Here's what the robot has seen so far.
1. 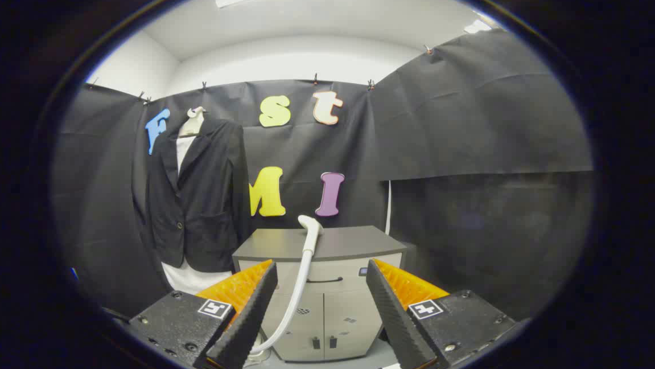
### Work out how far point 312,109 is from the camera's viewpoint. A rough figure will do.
1110 mm.

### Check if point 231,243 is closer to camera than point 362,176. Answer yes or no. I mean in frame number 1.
Yes.

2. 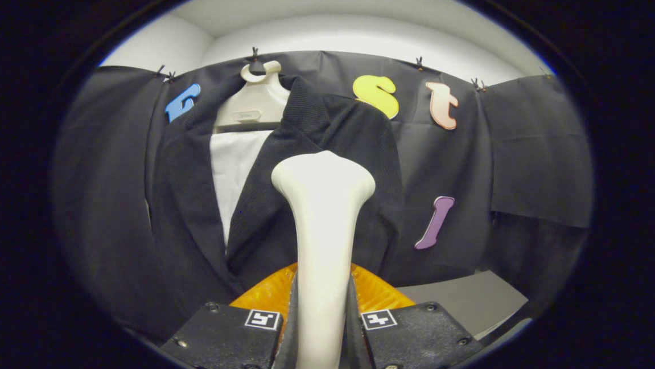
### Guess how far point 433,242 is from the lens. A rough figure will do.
546 mm.

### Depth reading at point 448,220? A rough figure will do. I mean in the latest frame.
542 mm.

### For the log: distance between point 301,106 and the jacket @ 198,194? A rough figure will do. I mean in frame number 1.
866 mm.

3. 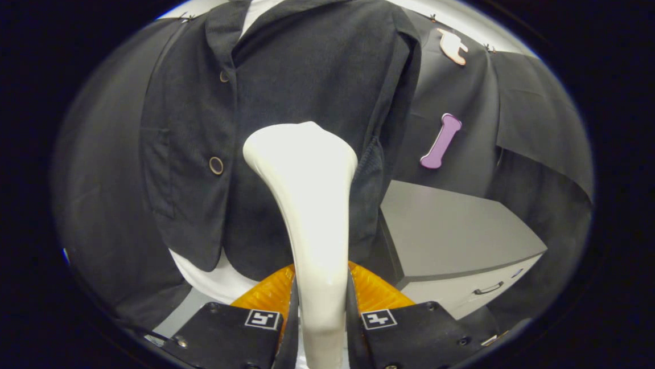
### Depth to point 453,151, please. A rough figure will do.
645 mm.

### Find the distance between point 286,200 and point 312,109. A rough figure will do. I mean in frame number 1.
676 mm.

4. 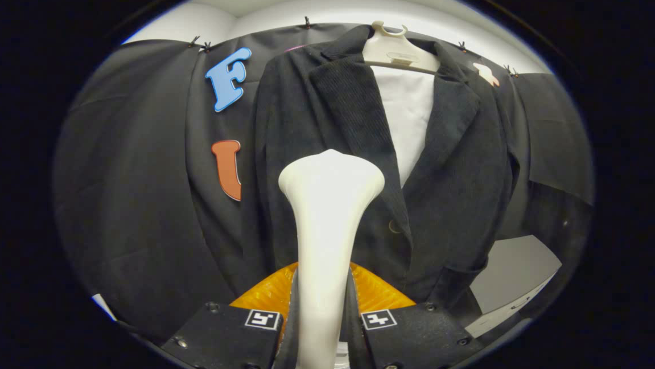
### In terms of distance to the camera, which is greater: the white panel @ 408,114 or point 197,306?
Point 197,306.

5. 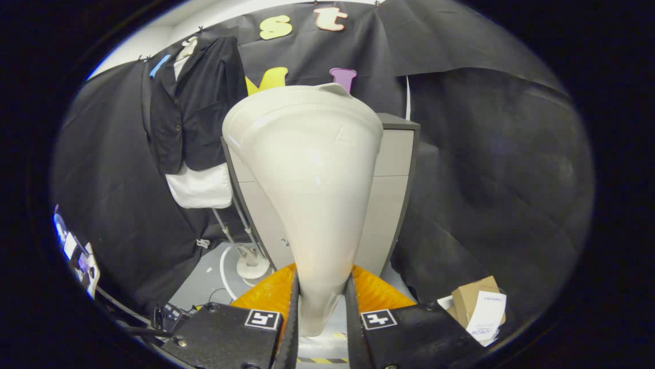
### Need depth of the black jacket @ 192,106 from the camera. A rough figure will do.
410 mm.

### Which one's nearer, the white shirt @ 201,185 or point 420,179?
The white shirt @ 201,185.

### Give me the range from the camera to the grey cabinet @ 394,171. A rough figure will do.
454 mm.

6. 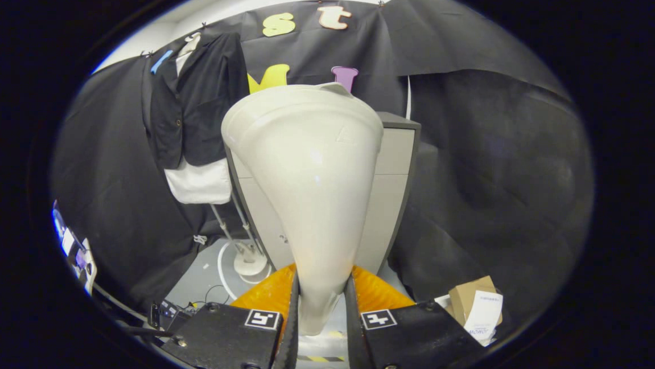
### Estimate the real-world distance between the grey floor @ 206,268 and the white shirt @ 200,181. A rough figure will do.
1066 mm.

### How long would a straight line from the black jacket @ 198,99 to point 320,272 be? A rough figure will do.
604 mm.

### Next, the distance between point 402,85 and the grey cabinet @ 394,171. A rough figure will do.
652 mm.

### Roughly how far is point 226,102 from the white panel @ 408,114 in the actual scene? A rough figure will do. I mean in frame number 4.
812 mm.

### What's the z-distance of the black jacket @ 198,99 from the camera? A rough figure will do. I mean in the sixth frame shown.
405 mm.

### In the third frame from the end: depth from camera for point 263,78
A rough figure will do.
248 mm.

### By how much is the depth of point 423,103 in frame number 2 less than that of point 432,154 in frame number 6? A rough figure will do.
255 mm.

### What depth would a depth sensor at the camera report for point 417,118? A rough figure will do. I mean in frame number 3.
592 mm.

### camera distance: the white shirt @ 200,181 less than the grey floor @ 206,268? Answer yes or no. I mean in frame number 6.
Yes.

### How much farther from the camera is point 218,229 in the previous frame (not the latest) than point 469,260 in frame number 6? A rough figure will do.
852 mm.

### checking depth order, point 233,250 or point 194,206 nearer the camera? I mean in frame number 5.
Point 194,206.

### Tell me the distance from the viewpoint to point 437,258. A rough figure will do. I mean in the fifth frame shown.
757 mm.

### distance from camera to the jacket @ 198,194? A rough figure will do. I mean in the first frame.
575 mm.

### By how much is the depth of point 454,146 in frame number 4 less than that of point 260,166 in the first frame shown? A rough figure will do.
856 mm.

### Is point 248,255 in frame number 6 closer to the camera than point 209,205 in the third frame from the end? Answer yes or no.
No.

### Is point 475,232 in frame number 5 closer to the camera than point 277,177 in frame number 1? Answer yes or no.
Yes.

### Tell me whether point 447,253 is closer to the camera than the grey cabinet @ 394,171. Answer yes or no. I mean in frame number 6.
No.

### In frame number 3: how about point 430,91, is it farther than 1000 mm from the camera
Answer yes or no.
No.

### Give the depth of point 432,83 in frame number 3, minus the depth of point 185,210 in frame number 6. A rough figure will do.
-670 mm.

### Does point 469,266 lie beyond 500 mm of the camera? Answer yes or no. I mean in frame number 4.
No.

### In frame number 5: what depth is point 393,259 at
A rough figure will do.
1134 mm.

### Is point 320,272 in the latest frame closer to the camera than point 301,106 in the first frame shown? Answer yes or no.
Yes.

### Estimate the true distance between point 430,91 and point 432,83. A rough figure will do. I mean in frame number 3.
44 mm.

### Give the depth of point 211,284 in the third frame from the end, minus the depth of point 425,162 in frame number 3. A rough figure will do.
111 mm.

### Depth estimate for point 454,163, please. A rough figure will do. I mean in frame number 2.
532 mm.

